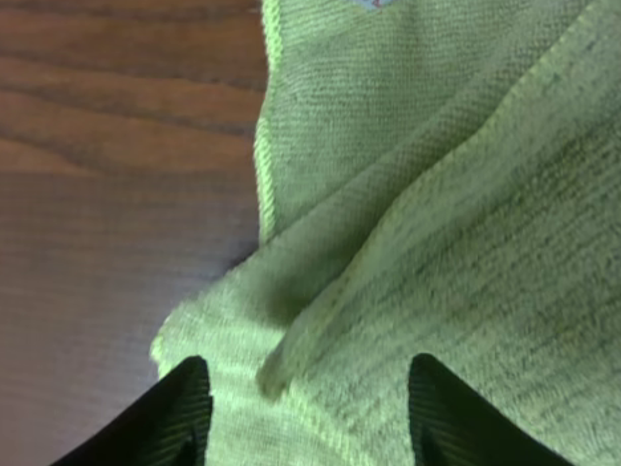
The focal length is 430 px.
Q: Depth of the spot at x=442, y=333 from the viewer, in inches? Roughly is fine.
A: 5in
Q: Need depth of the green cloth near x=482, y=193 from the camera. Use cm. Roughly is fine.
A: 12cm
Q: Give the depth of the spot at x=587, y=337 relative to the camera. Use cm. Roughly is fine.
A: 12cm
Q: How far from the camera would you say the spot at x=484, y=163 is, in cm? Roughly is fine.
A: 11cm
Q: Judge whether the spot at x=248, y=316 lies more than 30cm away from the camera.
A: No
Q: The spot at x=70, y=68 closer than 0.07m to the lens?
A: No
